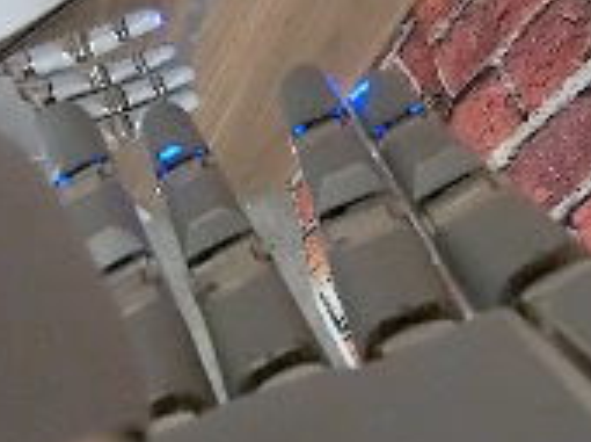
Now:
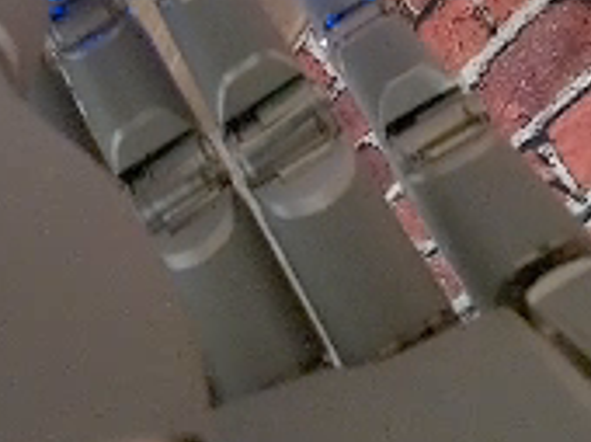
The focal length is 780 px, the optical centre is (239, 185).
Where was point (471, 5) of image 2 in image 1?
[504, 91]
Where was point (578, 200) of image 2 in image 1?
out of view
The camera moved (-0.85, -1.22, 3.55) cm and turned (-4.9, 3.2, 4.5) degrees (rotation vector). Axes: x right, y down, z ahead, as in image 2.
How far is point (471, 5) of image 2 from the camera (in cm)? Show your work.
In image 1: (504, 91)
Lens distortion: small, but non-square pixels can throw off triangulation
Estimated depth ≈ 66.8 cm
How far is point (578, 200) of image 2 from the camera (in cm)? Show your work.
In image 1: out of view, so can't triangulate
Estimated depth ≈ 62.2 cm
